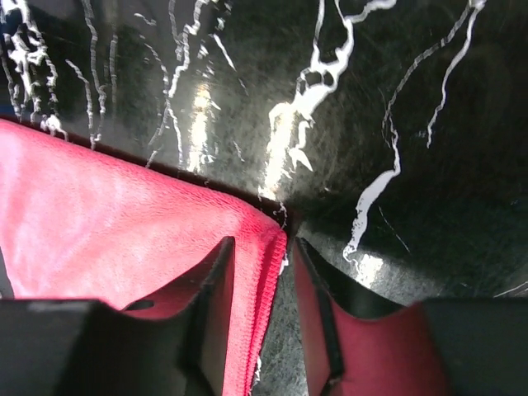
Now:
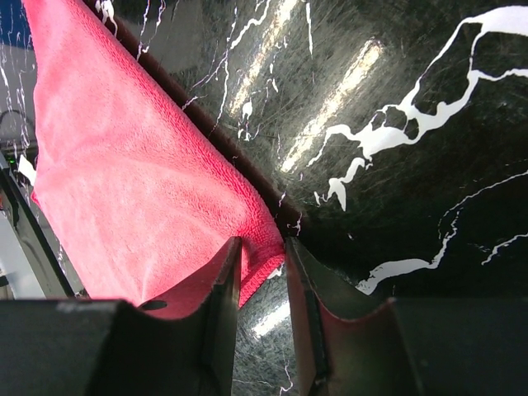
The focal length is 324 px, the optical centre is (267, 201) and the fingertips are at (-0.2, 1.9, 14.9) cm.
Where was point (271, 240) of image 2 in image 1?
[268, 224]
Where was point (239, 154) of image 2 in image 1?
[209, 177]
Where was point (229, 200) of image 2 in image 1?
[216, 216]
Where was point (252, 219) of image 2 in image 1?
[243, 217]
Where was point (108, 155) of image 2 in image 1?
[91, 244]
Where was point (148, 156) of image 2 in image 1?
[130, 219]
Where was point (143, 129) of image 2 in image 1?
[117, 201]
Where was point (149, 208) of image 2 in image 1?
[146, 276]
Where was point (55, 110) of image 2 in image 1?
[24, 239]
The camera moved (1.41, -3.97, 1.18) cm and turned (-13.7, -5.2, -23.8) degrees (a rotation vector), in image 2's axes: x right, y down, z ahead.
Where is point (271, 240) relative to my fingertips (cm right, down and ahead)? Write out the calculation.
Same point in image 1: (268, 224)
Lens distortion: small
Corrected for the turn = (268, 224) rotated by (13.7, 5.2, 23.8) degrees = (304, 153)
Disparity in y = 153 − 240 = -87 px
Pixels from centre = 153 − 201 = -48 px
Depth = (focal length × move down − pixels from centre × move ahead) / disparity = (324 × (-3.97) − (-48) × 1.18) / (-87) = (-1286.28 − (-56.64)) / (-87) = -1229.64 / (-87) = 14.1 cm
Right of the camera = (x − centre x) × depth / focal length = (271 − 267) × 14.1 / 324 = 0.2 cm
Down from the camera = (y − centre y) × depth / focal length = (240 − 201) × 14.1 / 324 = 1.7 cm
Offset = (right, down, depth) − fingertips = (0.2, 1.7, 14.1) − (-0.2, 1.9, 14.9) = (0.4, -0.2, -0.8) cm
Is that point where the fingertips would close? yes
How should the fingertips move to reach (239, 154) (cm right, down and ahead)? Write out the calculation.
Same point in image 1: (209, 177)
Lens distortion: small
Corrected for the turn = (209, 177) rotated by (13.7, 5.2, 23.8) degrees = (268, 82)
Disparity in y = 82 − 154 = -72 px
Pixels from centre = 82 − 201 = -119 px
Depth = (focal length × move down − pixels from centre × move ahead) / disparity = (324 × (-3.97) − (-119) × 1.18) / (-72) = (-1286.28 − (-140.42)) / (-72) = -1145.86 / (-72) = 15.9 cm
Right of the camera = (x − centre x) × depth / focal length = (239 − 267) × 15.9 / 324 = -1.4 cm
Down from the camera = (y − centre y) × depth / focal length = (154 − 201) × 15.9 / 324 = -2.3 cm
Offset = (right, down, depth) − fingertips = (-1.4, -2.3, 15.9) − (-0.2, 1.9, 14.9) = (-1.2, -4.2, 1.0) cm
Is that point where the fingertips would close? no
